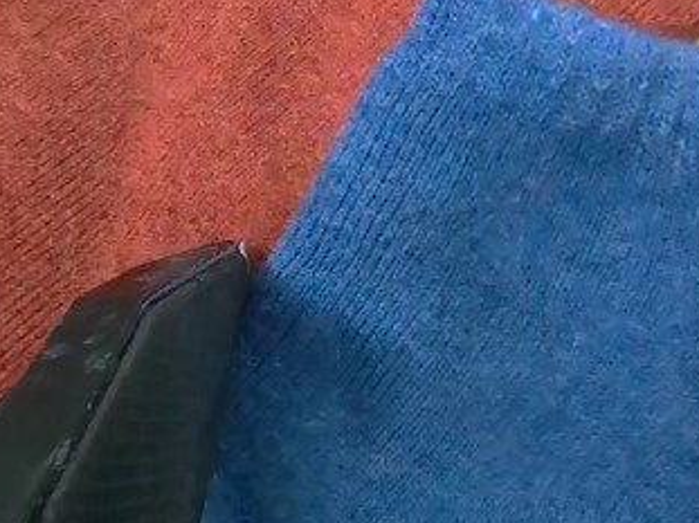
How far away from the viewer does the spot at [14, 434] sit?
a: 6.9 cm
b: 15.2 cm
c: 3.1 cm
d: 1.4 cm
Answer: a
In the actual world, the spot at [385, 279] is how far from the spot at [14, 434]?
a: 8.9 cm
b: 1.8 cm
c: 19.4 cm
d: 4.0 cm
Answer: d
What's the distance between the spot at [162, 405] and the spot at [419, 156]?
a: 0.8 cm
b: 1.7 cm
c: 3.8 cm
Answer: c
